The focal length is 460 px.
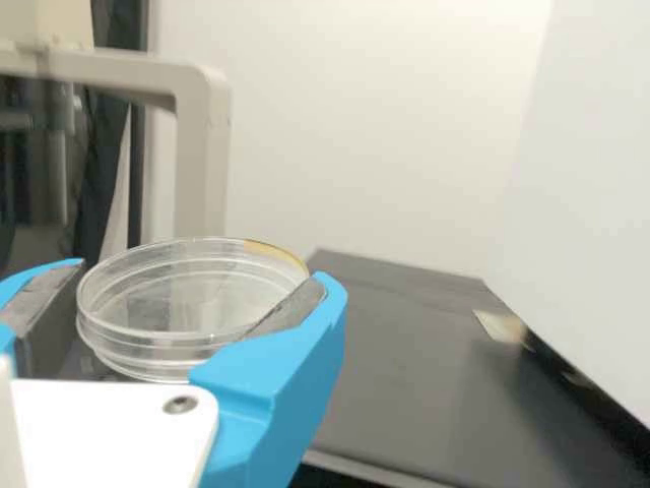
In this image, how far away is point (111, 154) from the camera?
1135 millimetres

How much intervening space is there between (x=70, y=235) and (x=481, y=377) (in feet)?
3.756

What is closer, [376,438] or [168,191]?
[376,438]

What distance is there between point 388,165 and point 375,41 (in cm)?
25.1

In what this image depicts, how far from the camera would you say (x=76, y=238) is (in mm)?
1226

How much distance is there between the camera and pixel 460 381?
422 mm

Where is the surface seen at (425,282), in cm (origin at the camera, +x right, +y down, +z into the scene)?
(15.9, 6.2, 72.6)

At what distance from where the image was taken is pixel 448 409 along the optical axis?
1.227 ft

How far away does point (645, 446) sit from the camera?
1.167ft

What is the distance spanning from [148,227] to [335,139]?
0.533 meters

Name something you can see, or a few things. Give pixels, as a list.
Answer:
- dish (183,310)

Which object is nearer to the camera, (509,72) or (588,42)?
(588,42)

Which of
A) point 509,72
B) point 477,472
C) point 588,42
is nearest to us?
point 477,472

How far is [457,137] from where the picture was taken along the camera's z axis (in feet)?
3.116

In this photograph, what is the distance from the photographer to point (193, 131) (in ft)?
0.954

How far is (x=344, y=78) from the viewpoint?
0.965m

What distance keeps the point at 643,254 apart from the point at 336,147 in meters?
0.731

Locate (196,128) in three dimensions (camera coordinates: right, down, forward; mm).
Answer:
(-81, -72, 290)
